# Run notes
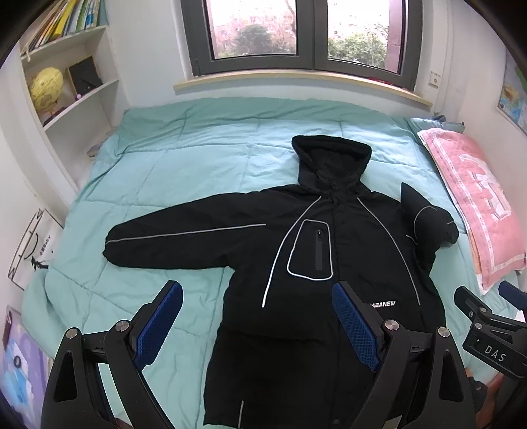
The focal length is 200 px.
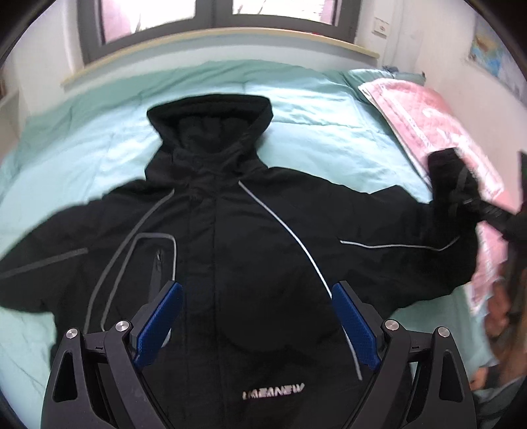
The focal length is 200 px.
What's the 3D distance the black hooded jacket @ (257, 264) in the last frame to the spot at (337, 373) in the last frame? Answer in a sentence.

The black hooded jacket @ (257, 264) in the last frame and the spot at (337, 373) in the last frame sit about 18.3 centimeters from each other.

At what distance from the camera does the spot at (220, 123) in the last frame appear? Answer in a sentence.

The z-distance from the camera to the spot at (220, 123) in the last frame is 39.3 centimeters.

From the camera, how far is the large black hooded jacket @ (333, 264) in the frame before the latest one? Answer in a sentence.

Judging by eye, the large black hooded jacket @ (333, 264) in the frame before the latest one is 44.6 centimeters from the camera.

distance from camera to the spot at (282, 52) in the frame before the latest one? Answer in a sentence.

Measured from the camera, the spot at (282, 52) in the frame before the latest one is 73.6 centimeters away.

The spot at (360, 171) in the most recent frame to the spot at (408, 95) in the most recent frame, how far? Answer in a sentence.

distance from the spot at (360, 171) in the most recent frame to the spot at (408, 95) in the most recent frame is roughly 38.8 centimeters

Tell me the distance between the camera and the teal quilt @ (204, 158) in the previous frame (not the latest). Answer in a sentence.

From the lens, the teal quilt @ (204, 158) in the previous frame (not the latest) is about 69.3 centimeters away.

